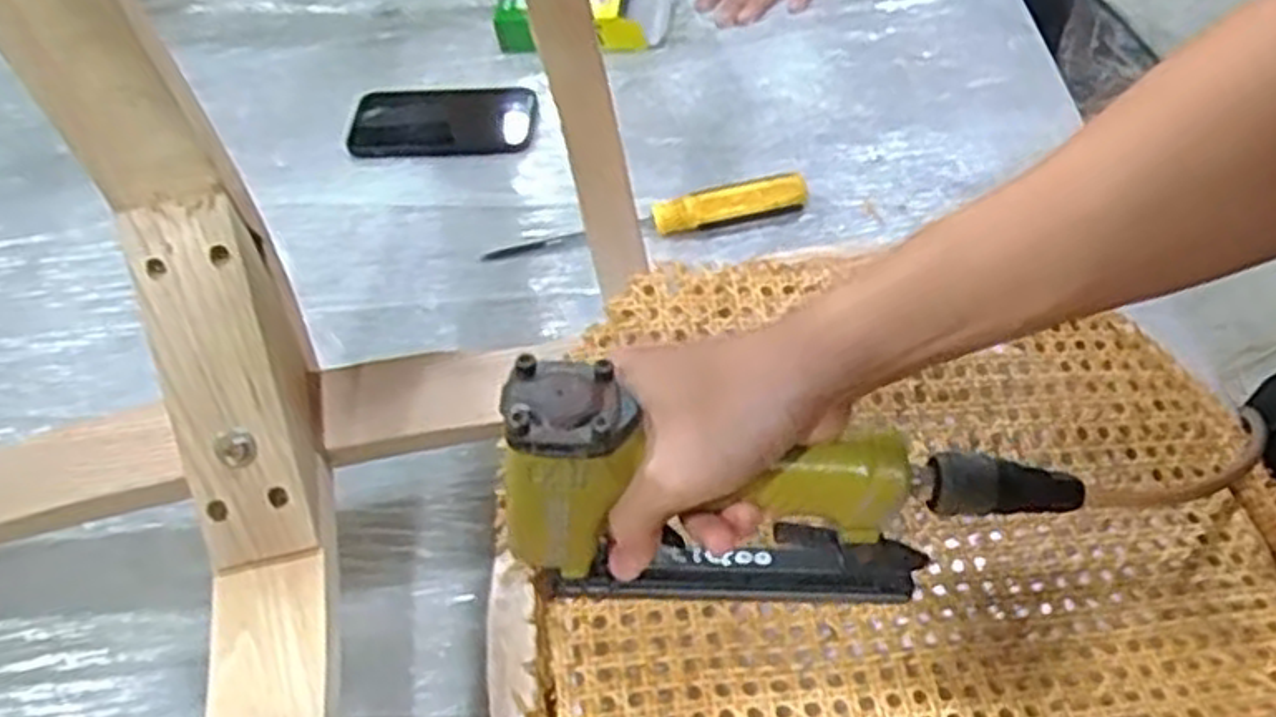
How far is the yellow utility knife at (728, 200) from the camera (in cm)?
77.8
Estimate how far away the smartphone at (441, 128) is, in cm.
86.1
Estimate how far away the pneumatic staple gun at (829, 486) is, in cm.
46.2
